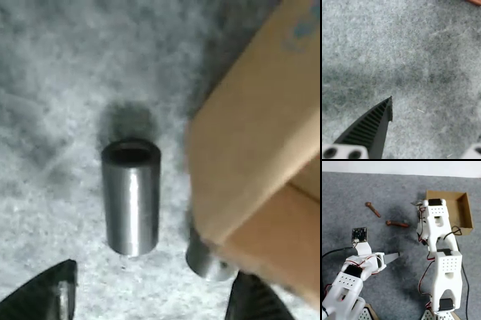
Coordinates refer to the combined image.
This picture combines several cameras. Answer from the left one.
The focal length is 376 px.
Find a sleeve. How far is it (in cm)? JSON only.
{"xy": [130, 198], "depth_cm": 11.5}
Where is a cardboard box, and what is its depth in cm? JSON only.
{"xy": [272, 168], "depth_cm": 6.7}
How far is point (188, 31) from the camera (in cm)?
10.3
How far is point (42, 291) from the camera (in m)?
0.106
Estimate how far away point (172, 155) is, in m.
0.123
